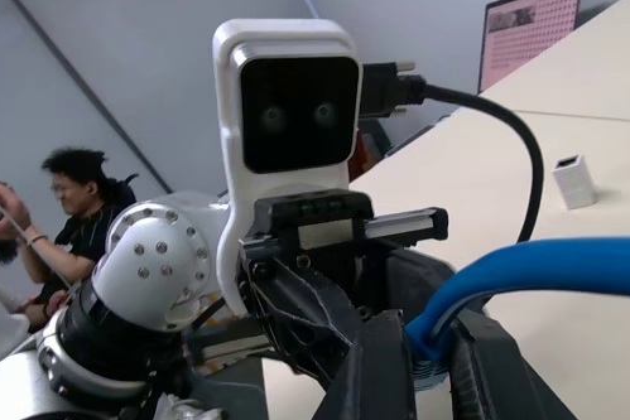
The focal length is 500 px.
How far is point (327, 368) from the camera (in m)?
0.128
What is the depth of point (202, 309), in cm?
25.6
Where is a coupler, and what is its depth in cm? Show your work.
Position in the image: (573, 178)
Edge pixels: (559, 188), (589, 177)
Apparent size = √((589 - 559)² + (188 - 177)²) = 32 px
Physical size ≈ 2.1 cm
Distance from the camera = focal length × physical size / apparent size = 500 × 2.1 / 32 = 32.8 cm
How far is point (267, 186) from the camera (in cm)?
17.6
